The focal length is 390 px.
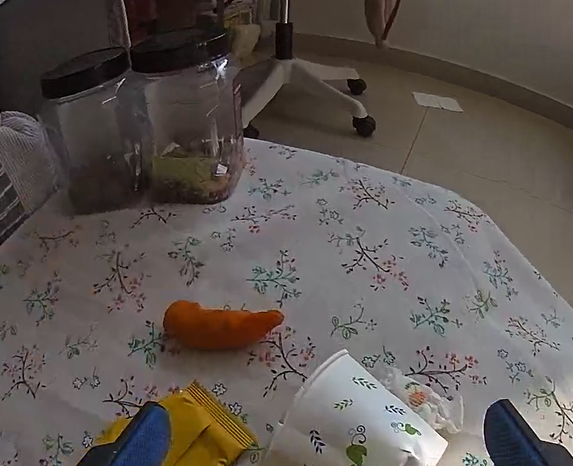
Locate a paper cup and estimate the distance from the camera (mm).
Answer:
(354, 446), 161 mm

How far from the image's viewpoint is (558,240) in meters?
0.74

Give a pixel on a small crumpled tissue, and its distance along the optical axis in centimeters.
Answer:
[424, 397], 20.2 centimeters

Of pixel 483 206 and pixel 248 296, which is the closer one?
pixel 248 296

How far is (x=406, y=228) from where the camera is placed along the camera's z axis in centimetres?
35.1

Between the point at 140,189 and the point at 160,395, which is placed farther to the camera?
the point at 140,189

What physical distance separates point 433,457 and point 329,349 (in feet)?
0.38

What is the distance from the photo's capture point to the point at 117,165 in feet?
1.19

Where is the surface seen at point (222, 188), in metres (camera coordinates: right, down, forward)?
(-0.063, -0.045, 0.381)

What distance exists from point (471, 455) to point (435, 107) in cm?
124.6

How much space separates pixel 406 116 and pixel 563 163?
1.797 ft

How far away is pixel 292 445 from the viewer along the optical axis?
169 millimetres

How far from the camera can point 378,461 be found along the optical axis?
15.4 centimetres

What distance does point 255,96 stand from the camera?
0.99 meters

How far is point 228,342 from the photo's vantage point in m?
0.25

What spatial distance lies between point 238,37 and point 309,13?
365mm

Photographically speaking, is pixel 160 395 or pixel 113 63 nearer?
pixel 160 395

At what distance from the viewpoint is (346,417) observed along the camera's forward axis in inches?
6.71

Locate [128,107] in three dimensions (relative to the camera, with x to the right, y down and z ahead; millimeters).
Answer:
(-150, -123, 334)

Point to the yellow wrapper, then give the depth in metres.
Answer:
[188,460], 0.197 metres
